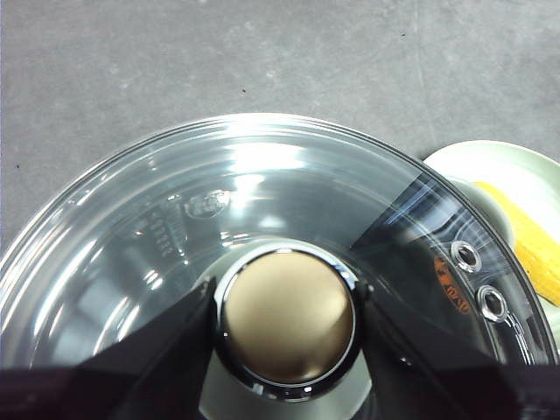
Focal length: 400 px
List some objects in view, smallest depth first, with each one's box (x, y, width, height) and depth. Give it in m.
yellow corn cob: [475, 182, 85, 123], 0.328 m
white plate: [424, 140, 136, 206], 0.397 m

